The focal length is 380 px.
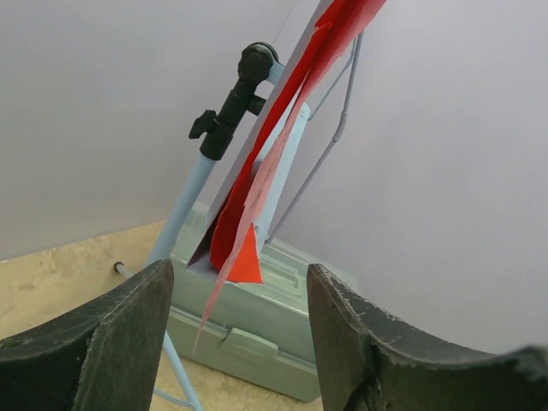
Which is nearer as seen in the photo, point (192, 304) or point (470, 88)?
point (192, 304)

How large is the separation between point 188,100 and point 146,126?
4.18 inches

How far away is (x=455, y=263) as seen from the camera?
0.725m

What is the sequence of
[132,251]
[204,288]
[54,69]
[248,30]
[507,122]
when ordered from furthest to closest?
[132,251] → [248,30] → [507,122] → [204,288] → [54,69]

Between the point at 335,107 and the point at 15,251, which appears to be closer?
the point at 15,251

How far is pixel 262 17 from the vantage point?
779 millimetres

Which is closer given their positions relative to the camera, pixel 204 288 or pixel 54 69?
pixel 54 69

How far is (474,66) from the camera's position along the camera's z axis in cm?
66.0

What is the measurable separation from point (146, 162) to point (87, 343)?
760mm

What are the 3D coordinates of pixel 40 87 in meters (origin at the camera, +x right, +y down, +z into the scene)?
(-0.328, -0.166, 0.507)

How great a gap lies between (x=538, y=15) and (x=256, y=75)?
0.554 meters

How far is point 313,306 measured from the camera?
12.8 cm

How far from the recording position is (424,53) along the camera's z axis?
27.41 inches

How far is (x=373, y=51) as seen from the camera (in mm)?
741

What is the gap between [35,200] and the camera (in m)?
0.622

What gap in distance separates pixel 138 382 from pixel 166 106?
0.690 metres

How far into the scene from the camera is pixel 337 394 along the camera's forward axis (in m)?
0.094

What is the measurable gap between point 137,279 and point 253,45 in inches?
9.81

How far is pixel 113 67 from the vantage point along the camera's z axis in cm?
57.8

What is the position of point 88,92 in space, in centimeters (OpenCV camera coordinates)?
(-29.1, -17.7, 57.0)

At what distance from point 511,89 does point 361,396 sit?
2.362 ft

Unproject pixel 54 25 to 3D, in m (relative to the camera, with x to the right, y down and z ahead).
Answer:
(-0.287, -0.235, 0.473)

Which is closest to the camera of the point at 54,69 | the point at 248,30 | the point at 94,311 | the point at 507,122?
the point at 94,311
